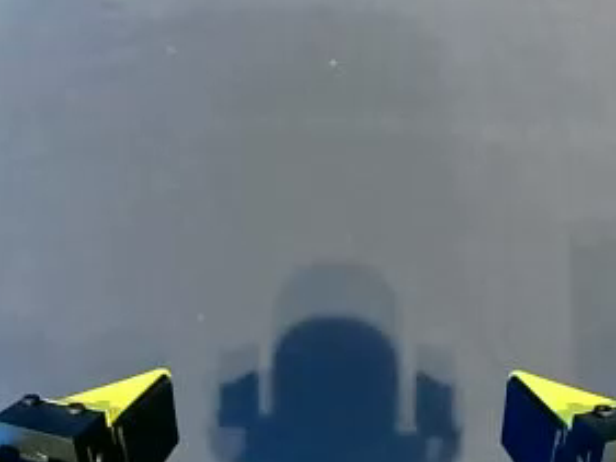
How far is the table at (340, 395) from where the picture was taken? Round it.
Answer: approximately 24 cm
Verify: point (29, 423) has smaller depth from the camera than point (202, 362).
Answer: yes
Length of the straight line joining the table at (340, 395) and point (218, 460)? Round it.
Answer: approximately 8 cm
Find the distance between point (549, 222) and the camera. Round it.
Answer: approximately 25 cm
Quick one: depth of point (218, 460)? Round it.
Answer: approximately 24 cm
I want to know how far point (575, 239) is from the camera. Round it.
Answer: approximately 24 cm
